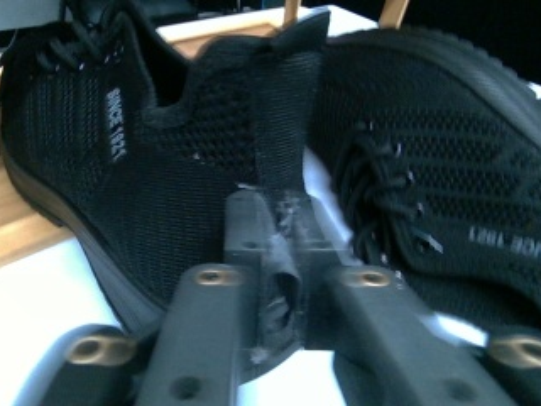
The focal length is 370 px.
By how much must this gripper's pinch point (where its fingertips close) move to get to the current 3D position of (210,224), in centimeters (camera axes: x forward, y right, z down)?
(0.7, -2.1, 0.1)

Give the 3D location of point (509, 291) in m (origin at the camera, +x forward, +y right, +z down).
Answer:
(0.199, 0.122, 0.046)

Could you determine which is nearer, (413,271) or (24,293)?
(24,293)

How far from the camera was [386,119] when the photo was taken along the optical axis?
21.6cm

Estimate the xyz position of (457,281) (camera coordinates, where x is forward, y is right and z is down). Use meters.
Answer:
(0.207, 0.101, 0.043)

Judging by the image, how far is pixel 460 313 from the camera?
0.671ft

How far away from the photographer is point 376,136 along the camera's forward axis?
215mm

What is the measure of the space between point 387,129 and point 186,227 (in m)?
0.140

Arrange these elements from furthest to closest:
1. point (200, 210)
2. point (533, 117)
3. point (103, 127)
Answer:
point (533, 117)
point (103, 127)
point (200, 210)

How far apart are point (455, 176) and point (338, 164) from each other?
2.67 inches

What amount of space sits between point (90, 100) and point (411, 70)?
0.173 m

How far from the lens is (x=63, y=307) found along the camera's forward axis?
17.1 centimetres

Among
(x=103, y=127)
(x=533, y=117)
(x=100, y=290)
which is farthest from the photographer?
(x=533, y=117)

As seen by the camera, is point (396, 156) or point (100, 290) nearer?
point (100, 290)

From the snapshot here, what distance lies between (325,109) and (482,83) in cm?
8.9

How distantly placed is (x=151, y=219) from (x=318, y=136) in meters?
0.165

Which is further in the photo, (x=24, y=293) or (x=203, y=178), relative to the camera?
(x=24, y=293)

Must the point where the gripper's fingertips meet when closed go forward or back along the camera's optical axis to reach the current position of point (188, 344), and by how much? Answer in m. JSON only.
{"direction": "back", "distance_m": 0.057}

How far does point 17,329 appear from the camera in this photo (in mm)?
160

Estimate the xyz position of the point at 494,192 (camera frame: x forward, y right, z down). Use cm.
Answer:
(19.3, 11.1, -0.6)

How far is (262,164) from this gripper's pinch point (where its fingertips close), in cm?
2.1

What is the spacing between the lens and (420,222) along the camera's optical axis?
0.204m

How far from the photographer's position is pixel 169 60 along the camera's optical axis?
16.8cm

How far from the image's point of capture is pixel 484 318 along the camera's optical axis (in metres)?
0.203

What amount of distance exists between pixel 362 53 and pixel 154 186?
6.57 inches

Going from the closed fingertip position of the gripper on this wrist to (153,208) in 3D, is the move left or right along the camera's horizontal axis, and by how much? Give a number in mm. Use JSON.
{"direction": "left", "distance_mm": 43}

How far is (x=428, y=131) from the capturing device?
0.672ft
